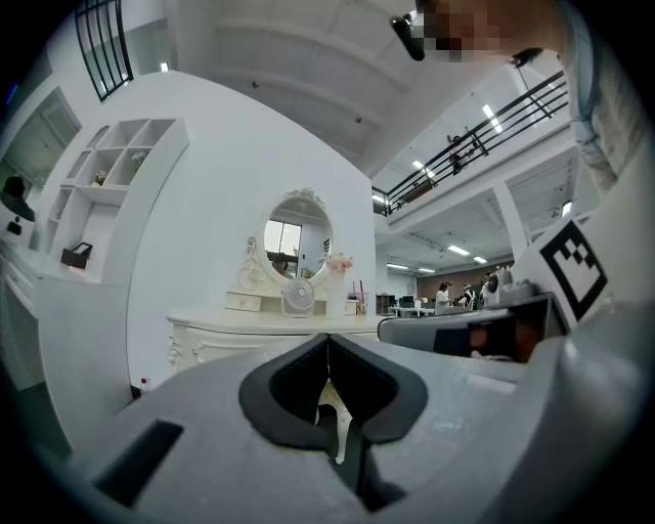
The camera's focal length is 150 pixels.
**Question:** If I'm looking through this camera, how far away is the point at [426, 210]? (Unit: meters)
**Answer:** Around 3.048 metres

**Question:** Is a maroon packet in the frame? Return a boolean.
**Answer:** False

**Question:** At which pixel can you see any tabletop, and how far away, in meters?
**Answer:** [256, 323], 0.444 metres

